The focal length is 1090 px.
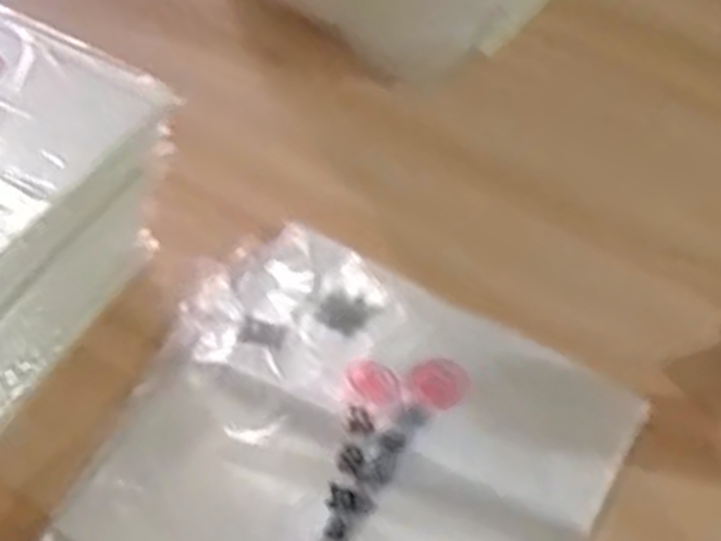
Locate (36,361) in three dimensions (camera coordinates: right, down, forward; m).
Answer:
(-0.222, 0.063, 0.725)

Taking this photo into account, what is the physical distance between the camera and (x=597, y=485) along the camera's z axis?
0.775m

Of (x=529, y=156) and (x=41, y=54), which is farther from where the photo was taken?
(x=529, y=156)

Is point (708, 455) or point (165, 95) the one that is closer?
point (165, 95)

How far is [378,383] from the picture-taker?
791 mm

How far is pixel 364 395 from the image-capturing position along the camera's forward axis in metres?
0.780

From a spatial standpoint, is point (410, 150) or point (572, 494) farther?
point (410, 150)

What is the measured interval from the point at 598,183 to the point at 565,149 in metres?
0.041

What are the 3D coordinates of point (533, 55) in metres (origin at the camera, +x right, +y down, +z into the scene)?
(0.154, -0.198, 1.063)

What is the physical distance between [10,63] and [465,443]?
402mm

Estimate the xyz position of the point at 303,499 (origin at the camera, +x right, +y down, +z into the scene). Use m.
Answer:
(-0.037, 0.150, 0.719)

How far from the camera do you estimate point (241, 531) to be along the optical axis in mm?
686

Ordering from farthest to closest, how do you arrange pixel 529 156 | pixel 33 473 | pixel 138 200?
pixel 529 156 → pixel 138 200 → pixel 33 473

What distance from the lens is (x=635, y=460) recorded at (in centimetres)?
79.7

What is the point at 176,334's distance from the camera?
0.789 m

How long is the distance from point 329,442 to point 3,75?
1.079 ft

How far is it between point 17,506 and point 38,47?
30.9cm

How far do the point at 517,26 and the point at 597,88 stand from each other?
12.0 centimetres

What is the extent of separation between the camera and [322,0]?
40.82 inches

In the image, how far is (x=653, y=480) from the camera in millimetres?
790

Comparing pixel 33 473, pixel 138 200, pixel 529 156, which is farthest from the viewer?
pixel 529 156

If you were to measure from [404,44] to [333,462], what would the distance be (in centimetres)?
44.8

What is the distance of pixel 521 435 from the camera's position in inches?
31.04
